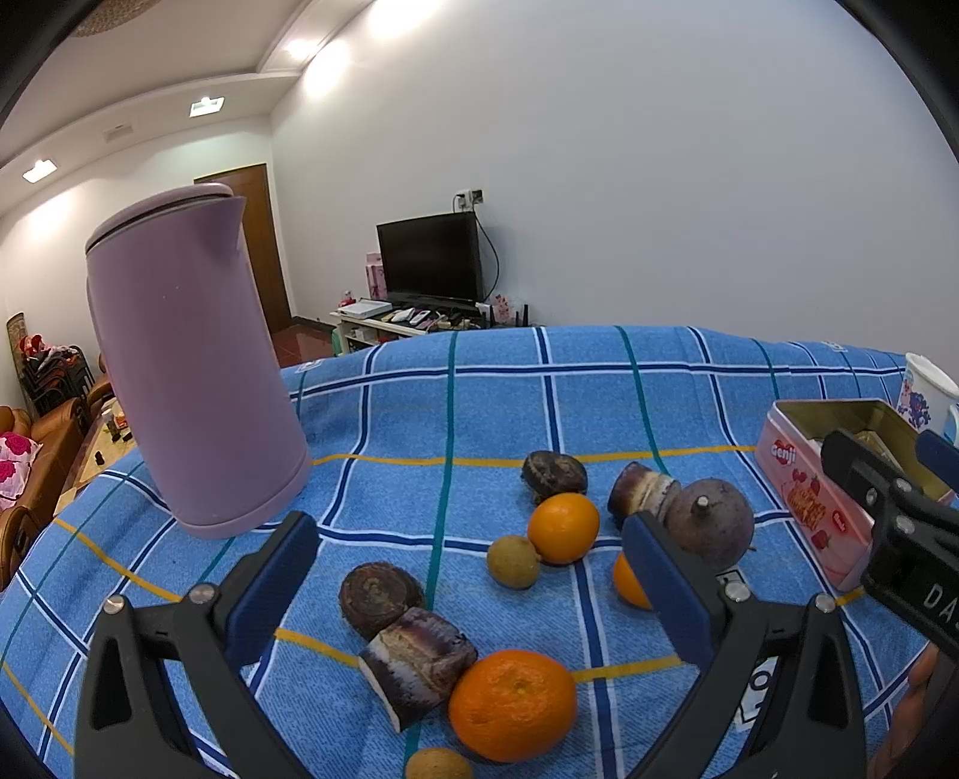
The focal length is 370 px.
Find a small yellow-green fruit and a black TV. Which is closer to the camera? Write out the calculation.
Small yellow-green fruit: at (510, 558), depth ≈ 16.9 cm
Black TV: at (431, 255), depth ≈ 177.1 cm
Compare the depths: 16.9 < 177.1
Closer to the camera: small yellow-green fruit
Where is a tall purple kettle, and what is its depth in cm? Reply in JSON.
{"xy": [171, 287], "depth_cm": 15.0}
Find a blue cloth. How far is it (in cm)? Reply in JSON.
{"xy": [421, 431], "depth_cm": 29.1}
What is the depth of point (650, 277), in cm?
119.9
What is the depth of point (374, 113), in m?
1.77
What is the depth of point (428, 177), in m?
1.73
